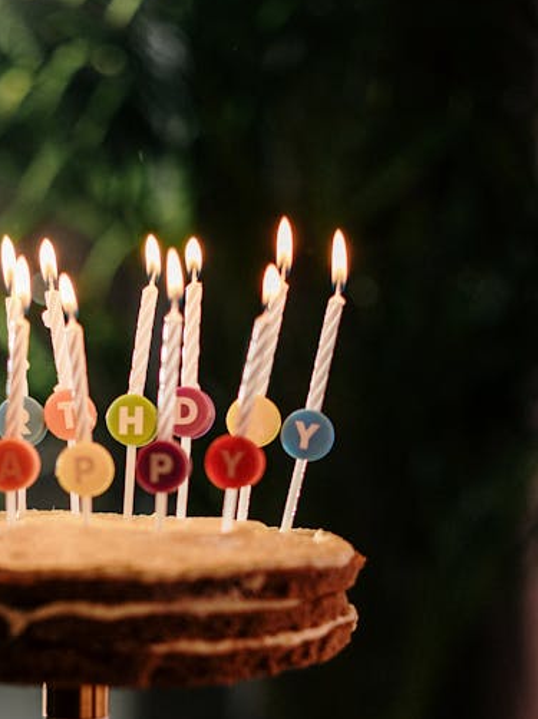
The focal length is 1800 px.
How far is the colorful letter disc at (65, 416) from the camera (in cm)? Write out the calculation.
Endpoints: (65, 388), (65, 442)
True size ~ 3.3 cm
Size in the image = 442 - 388 = 54 px
Distance = focal length * true size / size in the image = 1800 * 3.3 / 54 = 110.0 cm
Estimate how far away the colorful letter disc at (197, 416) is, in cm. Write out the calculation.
Endpoints: (194, 386), (194, 440)
True size ~ 3.2 cm
Size in the image = 440 - 386 = 54 px
Distance = focal length * true size / size in the image = 1800 * 3.2 / 54 = 106.7 cm
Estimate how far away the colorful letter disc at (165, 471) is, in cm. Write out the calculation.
Endpoints: (165, 440), (166, 496)
True size ~ 3.1 cm
Size in the image = sqrt((166 - 165)**2 + (496 - 440)**2) = 56 px
Distance = focal length * true size / size in the image = 1800 * 3.1 / 56 = 99.6 cm
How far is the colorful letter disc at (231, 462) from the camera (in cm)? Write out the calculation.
Endpoints: (203, 462), (266, 462)
True size ~ 3.5 cm
Size in the image = 266 - 203 = 63 px
Distance = focal length * true size / size in the image = 1800 * 3.5 / 63 = 100.0 cm
